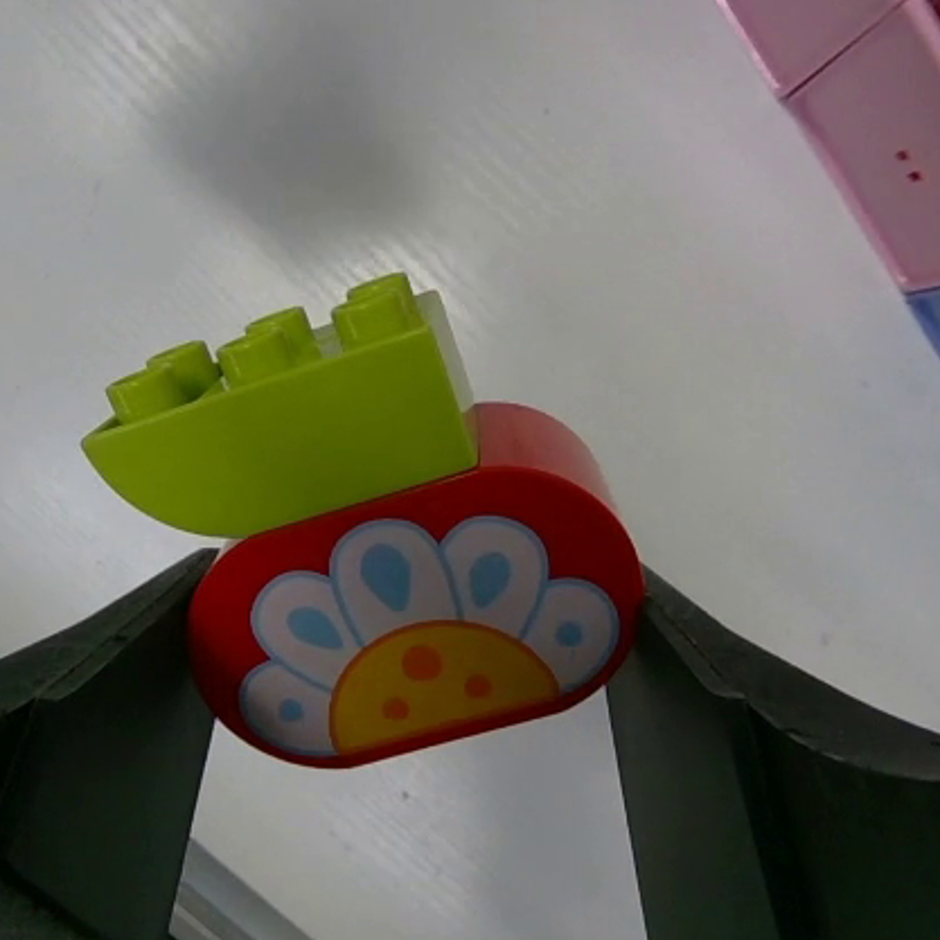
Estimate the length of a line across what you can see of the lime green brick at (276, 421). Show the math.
Real size ~ 2.5 cm
Edge pixels: (247, 328), (306, 517)
Size in pixels = sqrt((306 - 247)**2 + (517 - 328)**2) = 198 px
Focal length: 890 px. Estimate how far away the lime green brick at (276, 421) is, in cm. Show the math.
Depth = focal length * real size / size in pixels = 890 * 2.5 / 198 = 11.2 cm
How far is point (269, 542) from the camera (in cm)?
11.5
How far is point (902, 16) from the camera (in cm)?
21.0
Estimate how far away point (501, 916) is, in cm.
30.3
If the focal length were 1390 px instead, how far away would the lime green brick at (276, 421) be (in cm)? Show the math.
Depth = focal length * real size / size in pixels = 1390 * 2.5 / 198 = 17.6 cm
